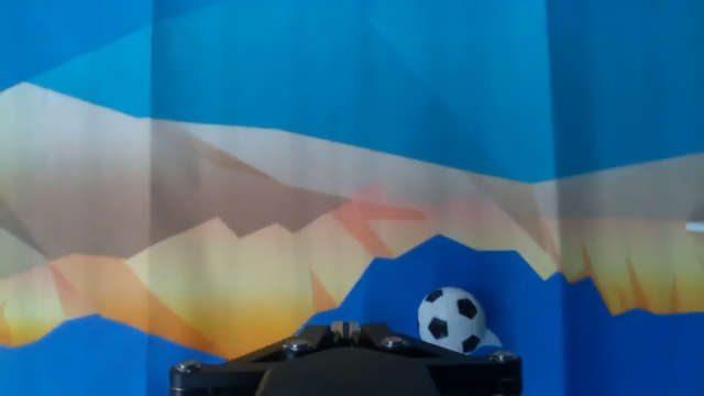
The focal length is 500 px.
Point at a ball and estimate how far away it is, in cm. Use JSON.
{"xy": [451, 319], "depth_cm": 24.7}
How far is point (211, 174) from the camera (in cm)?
28.8
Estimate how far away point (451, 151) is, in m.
0.284
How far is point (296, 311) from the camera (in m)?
0.282
